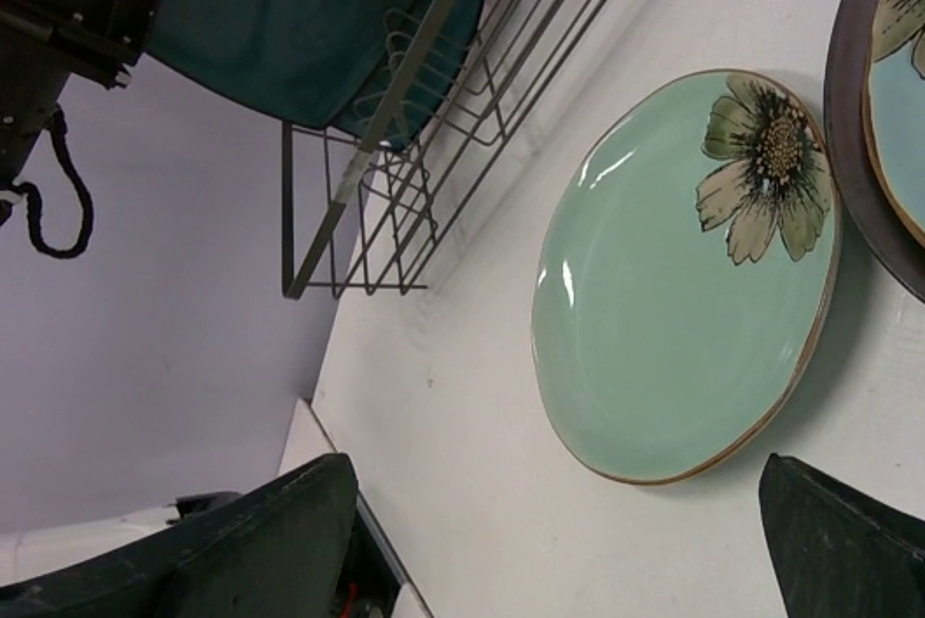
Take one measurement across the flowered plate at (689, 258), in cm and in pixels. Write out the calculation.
Physical size ≈ 18.8 cm
Edge pixels: (633, 481), (736, 72)
Size in pixels = √((736 − 633)² + (481 − 72)²) = 422 px
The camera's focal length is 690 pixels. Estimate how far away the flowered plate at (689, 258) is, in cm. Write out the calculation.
Distance from the camera = focal length × physical size ÷ size in pixels = 690 × 18.8 ÷ 422 = 30.7 cm
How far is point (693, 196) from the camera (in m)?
0.336
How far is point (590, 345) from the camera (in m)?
0.391
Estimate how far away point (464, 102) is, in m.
0.575
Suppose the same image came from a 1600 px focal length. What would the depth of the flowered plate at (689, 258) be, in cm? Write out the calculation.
Distance from the camera = focal length × physical size ÷ size in pixels = 1600 × 18.8 ÷ 422 = 71.3 cm
